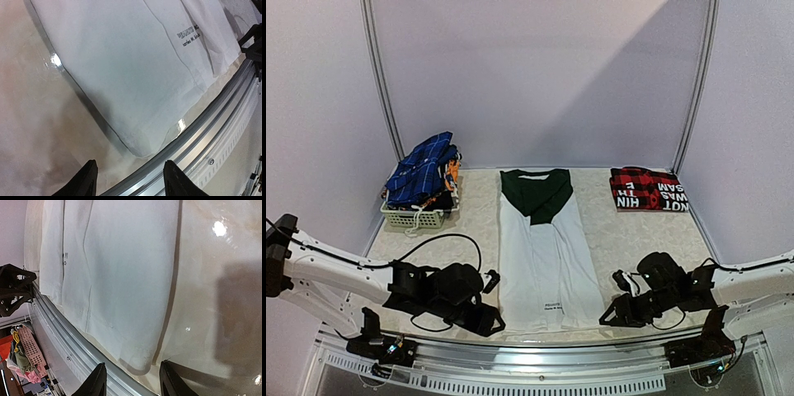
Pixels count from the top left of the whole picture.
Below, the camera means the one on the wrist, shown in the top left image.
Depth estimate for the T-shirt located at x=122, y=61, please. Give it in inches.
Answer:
Approximately 4.6 in.
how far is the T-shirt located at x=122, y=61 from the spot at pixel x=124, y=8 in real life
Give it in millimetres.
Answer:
Approximately 54 mm.
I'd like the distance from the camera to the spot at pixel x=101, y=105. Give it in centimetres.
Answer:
Approximately 11.2 cm.
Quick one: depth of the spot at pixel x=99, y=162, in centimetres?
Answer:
Approximately 11.3 cm.
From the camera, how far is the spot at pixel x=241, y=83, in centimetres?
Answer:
Approximately 22.1 cm.
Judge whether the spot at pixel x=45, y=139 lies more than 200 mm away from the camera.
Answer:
No.
